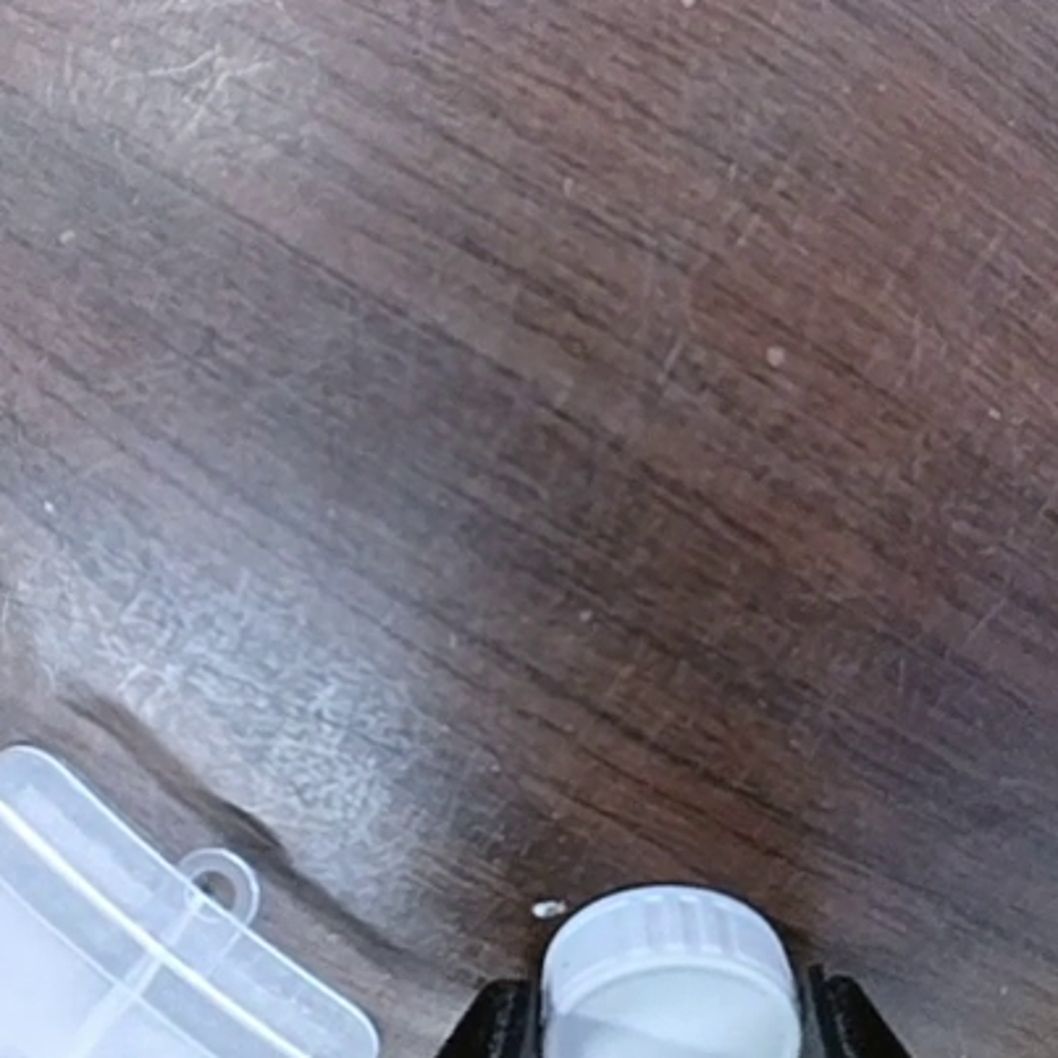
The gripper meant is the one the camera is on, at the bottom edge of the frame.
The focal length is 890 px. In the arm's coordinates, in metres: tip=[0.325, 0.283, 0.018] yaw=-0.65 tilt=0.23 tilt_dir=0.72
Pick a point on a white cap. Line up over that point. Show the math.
White cap: pixel (670, 983)
Where the gripper would land: (670, 1018)
Gap right in the image ≈ 0.001 m
Gap up in the image ≈ 0.011 m
Image right, in the arm's axes = (cos(yaw), sin(yaw)) = (cos(-0.65), sin(-0.65)) = (0.796, -0.605)
Image up, in the arm's axes = (-sin(yaw), cos(yaw)) = (0.605, 0.796)
Move = gap right × image right + gap up × image up = 0.001 × (0.796, -0.605) + 0.011 × (0.605, 0.796) = (0.007, 0.008) m
New position = tip + move = (0.325, 0.283) + (0.007, 0.008) = (0.332, 0.291) m
Distance to move = √(0.007² + 0.008²) = 0.011 m
Lined up already (within 0.02 m)? 0.011 < 0.02, so yes
